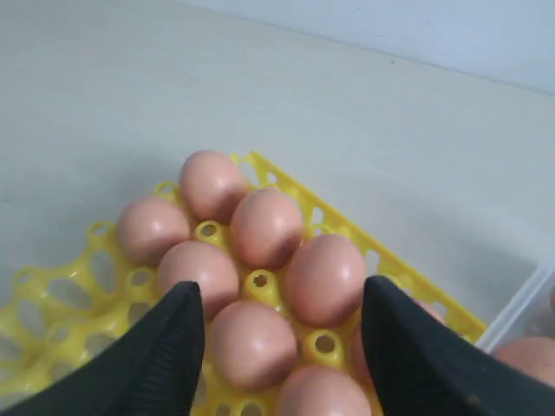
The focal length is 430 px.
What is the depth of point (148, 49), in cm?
49.0
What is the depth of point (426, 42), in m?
0.428
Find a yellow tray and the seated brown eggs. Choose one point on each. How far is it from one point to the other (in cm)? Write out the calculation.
Yellow tray: at (51, 302), depth ≈ 24.4 cm
Seated brown eggs: at (324, 276), depth ≈ 20.9 cm
Offset across the image ≈ 15.2 cm
Depth offset = 24.4 − 20.9 = 3.5 cm
Distance = √(offset across the image² + depth offset²) = √(15.2² + 3.5²) = 15.6 cm
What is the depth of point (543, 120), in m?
0.375
